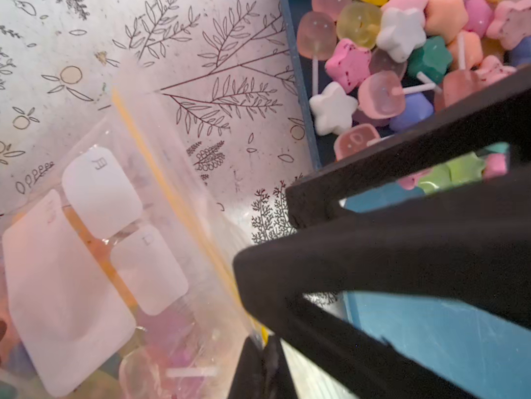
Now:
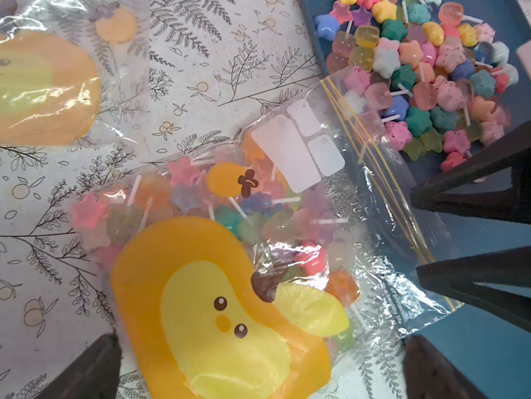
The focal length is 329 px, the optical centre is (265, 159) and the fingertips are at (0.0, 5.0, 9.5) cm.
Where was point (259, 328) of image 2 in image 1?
out of view
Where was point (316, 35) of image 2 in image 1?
out of view
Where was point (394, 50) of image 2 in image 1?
[418, 11]
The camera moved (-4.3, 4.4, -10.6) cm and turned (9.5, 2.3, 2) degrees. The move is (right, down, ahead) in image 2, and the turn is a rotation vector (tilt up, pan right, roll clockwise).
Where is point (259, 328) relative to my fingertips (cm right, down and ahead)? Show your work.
In image 1: out of view, so can't triangulate
Depth by eye ≈ 18.3 cm
Right of the camera ≈ -0.3 cm
Down from the camera ≈ 8.8 cm
From the fingertips = (right, down, depth) - fingertips = (-0.3, 8.8, 18.3) - (0.0, 5.0, 9.5) = (-0.3, 3.8, 8.8) cm
Between the fingers? no
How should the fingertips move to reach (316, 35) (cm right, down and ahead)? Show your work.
In image 1: out of view, so can't triangulate
Depth by eye ≈ 27.9 cm
Right of the camera ≈ 4.3 cm
Down from the camera ≈ -9.9 cm
From the fingertips = (right, down, depth) - fingertips = (4.3, -9.9, 27.9) - (0.0, 5.0, 9.5) = (4.3, -14.9, 18.4) cm
Between the fingers? no
